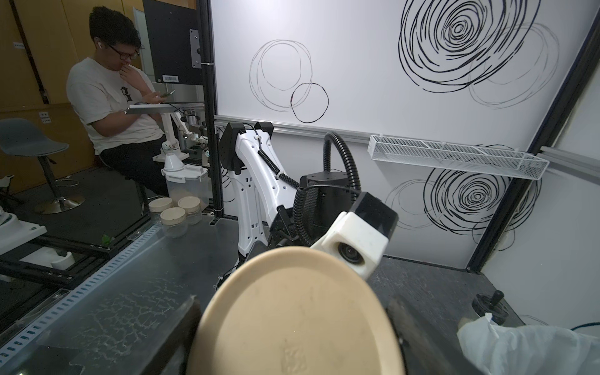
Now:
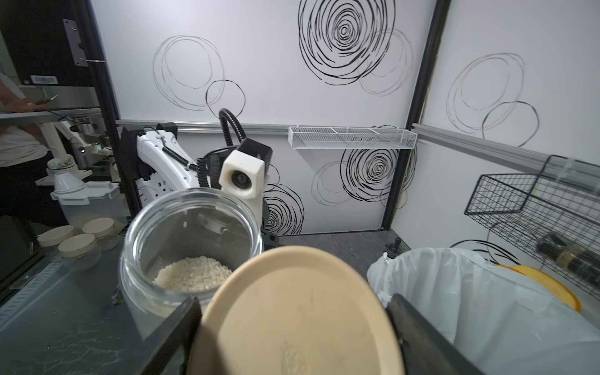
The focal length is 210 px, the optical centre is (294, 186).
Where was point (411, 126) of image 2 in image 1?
[538, 150]
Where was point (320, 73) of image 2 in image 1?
[418, 78]
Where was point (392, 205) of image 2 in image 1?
[489, 244]
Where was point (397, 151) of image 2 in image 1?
[509, 179]
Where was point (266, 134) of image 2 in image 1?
[344, 140]
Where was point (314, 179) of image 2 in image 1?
[390, 195]
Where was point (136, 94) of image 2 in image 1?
[233, 93]
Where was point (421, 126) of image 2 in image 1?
[556, 151]
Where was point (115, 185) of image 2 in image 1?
[205, 170]
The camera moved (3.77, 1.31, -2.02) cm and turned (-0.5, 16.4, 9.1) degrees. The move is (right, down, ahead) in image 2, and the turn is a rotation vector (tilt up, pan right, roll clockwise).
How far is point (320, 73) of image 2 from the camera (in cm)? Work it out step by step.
Match in image 1: (418, 78)
Lens distortion: small, but non-square pixels can throw off triangulation
Depth ≈ 69.6 cm
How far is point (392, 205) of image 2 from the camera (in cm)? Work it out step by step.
Match in image 1: (489, 244)
Lens distortion: small
With the camera's turn undone = (489, 244) rotated by (0.5, -16.4, -9.1) degrees = (403, 210)
Parallax in x = 403 − 392 = 11 px
Pixels from centre = 403 − 294 = 109 px
Depth = (focal length × move right − pixels from centre × move ahead) / parallax = (210 × 3.77 − 109 × (-2.02)) / 11 = (791.7 − (-220.18)) / 11 = 1011.88 / 11 = 92.0 cm
